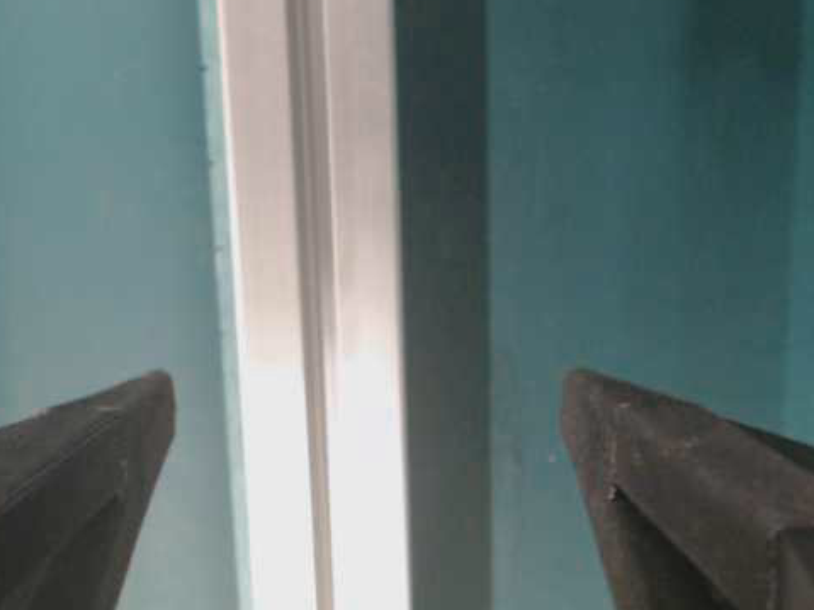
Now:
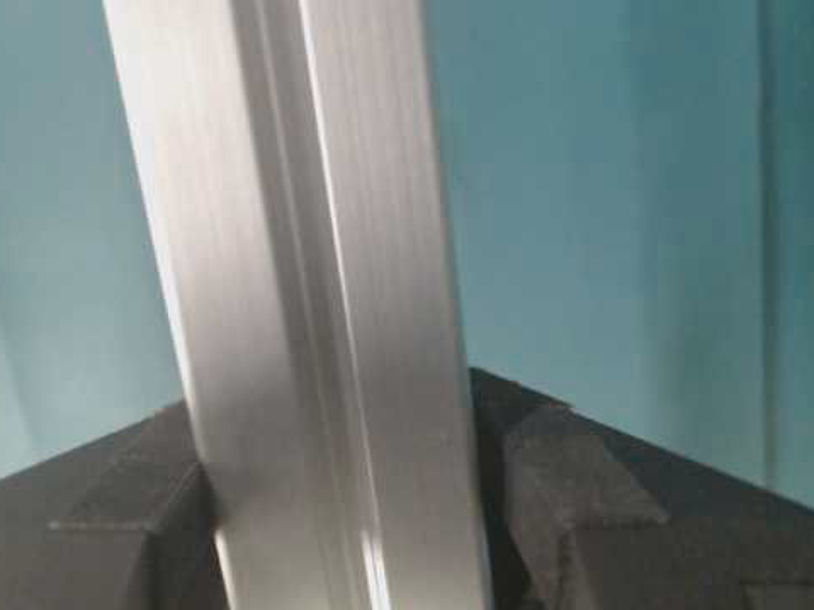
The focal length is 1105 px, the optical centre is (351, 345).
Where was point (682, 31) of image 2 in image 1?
out of view
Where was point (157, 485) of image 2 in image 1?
on the gripper
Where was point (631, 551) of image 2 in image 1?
on the gripper
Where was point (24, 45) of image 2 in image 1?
out of view
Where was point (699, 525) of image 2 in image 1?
on the gripper
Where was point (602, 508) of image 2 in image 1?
on the gripper
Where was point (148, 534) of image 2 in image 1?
on the gripper
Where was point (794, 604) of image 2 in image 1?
on the gripper
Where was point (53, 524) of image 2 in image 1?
on the gripper
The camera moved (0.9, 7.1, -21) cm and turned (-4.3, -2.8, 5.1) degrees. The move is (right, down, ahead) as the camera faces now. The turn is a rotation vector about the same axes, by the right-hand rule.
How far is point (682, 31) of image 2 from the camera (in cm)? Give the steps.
Same point in image 1: out of view, so can't triangulate
Estimated depth: about 44.1 cm
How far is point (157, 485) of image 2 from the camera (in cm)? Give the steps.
Same point in image 1: it moves with the camera, so can't triangulate
Estimated depth: about 10.4 cm
